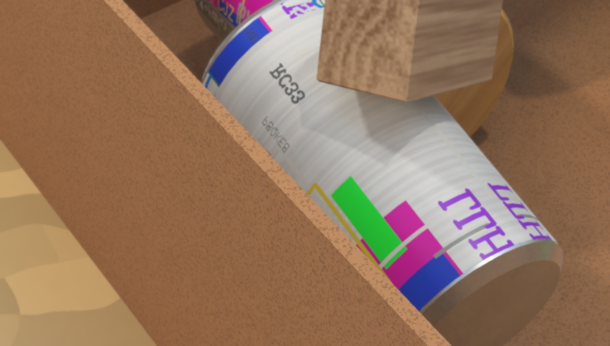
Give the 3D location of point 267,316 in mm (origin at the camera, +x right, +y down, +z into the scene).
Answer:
(-10, 39, 414)

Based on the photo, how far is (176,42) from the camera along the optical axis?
2.190 feet

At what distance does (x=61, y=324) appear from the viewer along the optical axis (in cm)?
56.0

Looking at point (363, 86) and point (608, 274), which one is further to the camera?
point (608, 274)

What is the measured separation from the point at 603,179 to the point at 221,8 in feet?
0.534

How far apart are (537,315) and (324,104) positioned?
0.413 feet

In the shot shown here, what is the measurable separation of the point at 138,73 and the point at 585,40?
11.14 inches

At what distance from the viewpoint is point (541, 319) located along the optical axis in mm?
540

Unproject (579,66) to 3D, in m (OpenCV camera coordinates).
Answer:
(0.115, -0.044, 0.636)

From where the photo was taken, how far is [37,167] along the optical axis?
59.5 cm

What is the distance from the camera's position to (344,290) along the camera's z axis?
35.3 cm

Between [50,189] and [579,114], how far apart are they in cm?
21.3

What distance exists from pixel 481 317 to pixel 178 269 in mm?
95

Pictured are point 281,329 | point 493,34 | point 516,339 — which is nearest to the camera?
point 281,329

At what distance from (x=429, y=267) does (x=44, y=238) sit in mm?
202

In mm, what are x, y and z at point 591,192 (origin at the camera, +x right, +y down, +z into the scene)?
(110, 7, 583)

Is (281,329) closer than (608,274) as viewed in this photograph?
Yes

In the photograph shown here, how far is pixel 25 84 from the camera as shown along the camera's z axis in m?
0.548

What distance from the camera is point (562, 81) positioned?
63.0cm

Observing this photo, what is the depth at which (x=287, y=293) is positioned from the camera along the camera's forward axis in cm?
39.1

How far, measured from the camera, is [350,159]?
1.521ft

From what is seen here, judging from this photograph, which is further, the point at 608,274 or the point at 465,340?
the point at 608,274

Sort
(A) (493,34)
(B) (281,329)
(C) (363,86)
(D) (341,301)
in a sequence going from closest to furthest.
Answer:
(D) (341,301), (B) (281,329), (C) (363,86), (A) (493,34)
